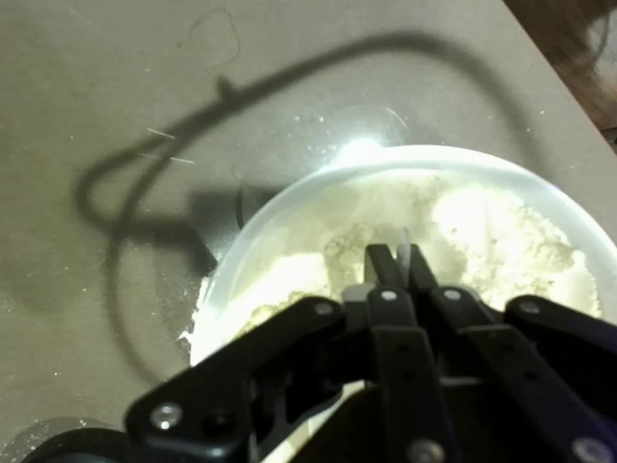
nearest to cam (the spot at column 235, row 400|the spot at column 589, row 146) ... The spot at column 235, row 400.
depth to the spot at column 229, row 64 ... 23 cm.
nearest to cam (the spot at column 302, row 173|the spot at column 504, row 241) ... The spot at column 504, row 241.
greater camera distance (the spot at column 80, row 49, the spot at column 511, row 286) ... The spot at column 80, row 49.
